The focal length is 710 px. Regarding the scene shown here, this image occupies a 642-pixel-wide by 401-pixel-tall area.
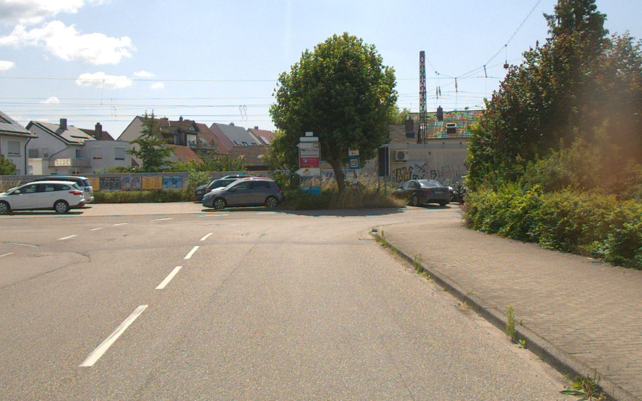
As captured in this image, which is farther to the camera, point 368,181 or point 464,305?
point 368,181

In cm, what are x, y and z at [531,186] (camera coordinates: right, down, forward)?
(505, -32, 1711)

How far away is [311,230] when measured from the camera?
75.3 feet

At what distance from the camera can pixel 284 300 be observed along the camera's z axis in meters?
9.39

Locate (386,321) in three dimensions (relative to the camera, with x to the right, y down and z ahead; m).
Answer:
(0.73, 1.28, 7.96)

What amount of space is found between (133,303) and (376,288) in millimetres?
3433

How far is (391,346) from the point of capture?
6.69 metres

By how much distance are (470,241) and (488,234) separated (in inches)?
55.0

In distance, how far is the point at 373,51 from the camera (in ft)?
129

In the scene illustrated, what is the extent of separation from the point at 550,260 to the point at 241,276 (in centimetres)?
523

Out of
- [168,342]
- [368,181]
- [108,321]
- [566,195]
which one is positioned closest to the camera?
[168,342]

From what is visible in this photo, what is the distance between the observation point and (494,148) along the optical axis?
68.7ft

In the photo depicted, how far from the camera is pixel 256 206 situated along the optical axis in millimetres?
35680

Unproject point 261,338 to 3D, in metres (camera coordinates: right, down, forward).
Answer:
(-0.59, 1.30, 7.02)

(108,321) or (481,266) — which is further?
(481,266)

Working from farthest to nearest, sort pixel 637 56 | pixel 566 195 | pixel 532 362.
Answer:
1. pixel 637 56
2. pixel 566 195
3. pixel 532 362

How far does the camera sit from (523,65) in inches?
851

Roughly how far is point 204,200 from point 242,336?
97.4 ft

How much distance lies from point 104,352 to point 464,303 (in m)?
4.58

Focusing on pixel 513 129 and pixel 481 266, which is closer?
pixel 481 266

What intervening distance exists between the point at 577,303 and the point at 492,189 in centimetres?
1142

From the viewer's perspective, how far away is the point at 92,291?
1062 centimetres

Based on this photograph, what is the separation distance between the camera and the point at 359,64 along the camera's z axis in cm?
3784
